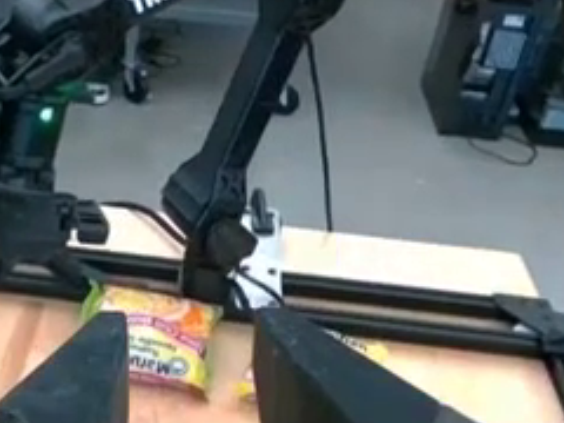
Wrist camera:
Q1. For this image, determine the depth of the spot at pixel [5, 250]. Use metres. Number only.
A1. 0.614

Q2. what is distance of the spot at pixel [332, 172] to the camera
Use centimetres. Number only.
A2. 276.1

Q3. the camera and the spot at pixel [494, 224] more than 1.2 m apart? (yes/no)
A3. yes

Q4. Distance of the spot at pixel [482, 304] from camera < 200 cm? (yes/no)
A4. yes

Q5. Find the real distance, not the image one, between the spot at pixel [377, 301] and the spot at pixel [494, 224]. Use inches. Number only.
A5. 72.7

